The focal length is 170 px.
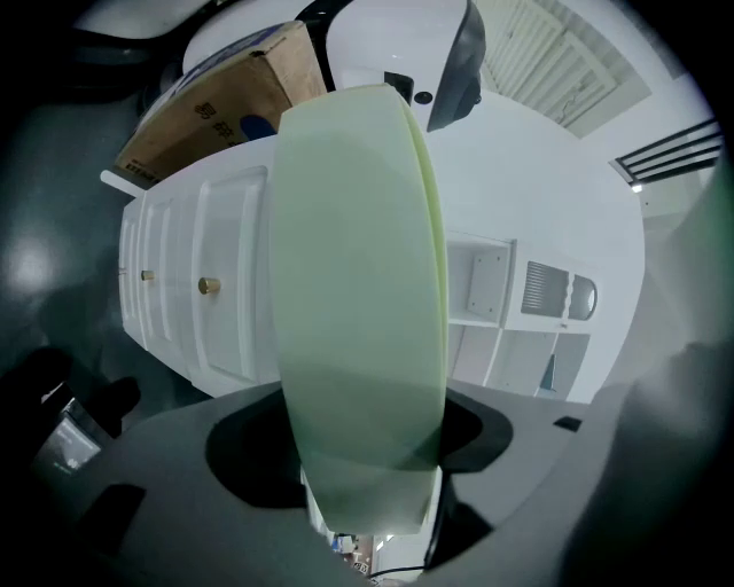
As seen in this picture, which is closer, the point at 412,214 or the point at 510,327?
the point at 412,214

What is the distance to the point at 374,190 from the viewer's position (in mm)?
71

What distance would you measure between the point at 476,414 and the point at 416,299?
0.05 meters

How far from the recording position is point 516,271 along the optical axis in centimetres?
45.2

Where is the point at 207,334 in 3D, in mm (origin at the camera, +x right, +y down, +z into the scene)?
(-210, 55, 183)

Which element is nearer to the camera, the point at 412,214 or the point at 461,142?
the point at 412,214

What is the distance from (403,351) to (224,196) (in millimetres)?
247

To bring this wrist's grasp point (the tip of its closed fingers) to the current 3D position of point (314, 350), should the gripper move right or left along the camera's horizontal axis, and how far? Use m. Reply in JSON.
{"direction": "left", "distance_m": 0.029}

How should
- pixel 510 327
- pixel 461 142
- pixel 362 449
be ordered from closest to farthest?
pixel 362 449
pixel 510 327
pixel 461 142

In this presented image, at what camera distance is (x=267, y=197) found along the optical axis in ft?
0.52

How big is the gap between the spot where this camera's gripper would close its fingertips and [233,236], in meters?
0.20

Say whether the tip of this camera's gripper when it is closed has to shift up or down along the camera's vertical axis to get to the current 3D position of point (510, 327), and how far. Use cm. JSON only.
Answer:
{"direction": "down", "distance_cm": 6.1}

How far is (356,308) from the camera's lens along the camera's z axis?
0.07m

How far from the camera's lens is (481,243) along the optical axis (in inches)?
19.62

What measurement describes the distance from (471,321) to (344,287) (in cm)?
56.3

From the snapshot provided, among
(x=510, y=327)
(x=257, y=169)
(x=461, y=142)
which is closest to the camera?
(x=257, y=169)

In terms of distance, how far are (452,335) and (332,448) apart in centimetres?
80.9

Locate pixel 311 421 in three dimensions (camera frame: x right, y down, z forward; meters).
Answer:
(-0.025, 0.061, 0.070)

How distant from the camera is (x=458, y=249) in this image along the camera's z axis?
66.7 cm

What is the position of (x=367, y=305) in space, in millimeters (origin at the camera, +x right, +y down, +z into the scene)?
(1, 5, 71)

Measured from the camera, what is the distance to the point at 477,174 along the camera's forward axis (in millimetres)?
642

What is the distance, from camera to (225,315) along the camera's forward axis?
0.18 m

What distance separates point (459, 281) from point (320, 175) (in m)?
0.77

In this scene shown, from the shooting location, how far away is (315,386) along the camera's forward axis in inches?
2.77

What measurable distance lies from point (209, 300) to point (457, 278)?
2.624 ft

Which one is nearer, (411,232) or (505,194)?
(411,232)

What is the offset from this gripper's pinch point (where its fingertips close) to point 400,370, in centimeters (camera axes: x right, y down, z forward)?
(0.8, -2.0, -4.0)
